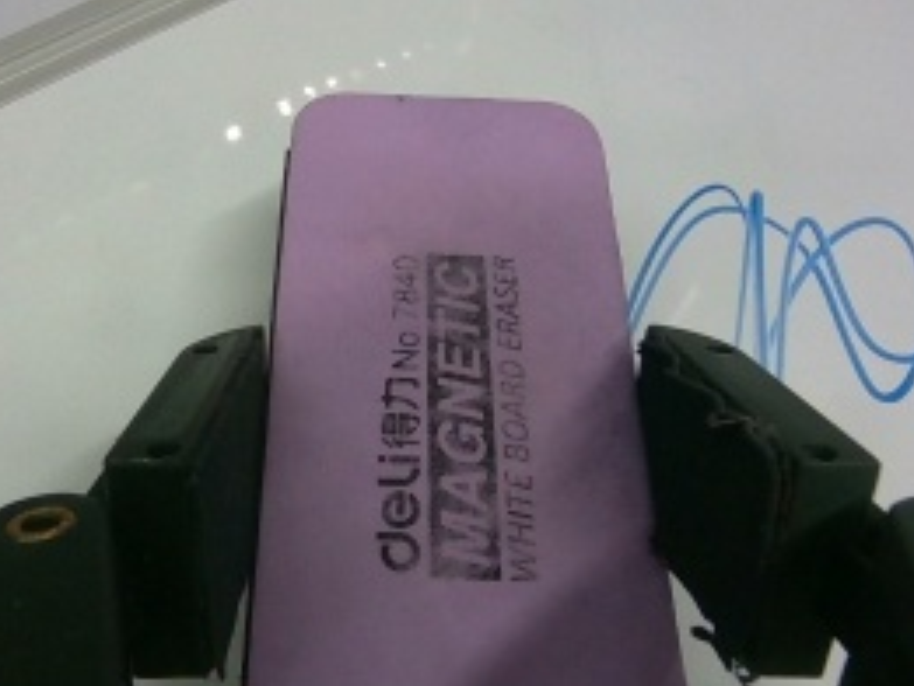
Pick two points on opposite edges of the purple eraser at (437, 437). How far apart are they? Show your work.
Real size ≈ 4.4 cm
Opposite edges: (267, 437), (639, 437)
Apparent size = 639 - 267 = 372 px
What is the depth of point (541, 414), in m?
0.090
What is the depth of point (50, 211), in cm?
15.3
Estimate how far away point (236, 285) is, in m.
0.145
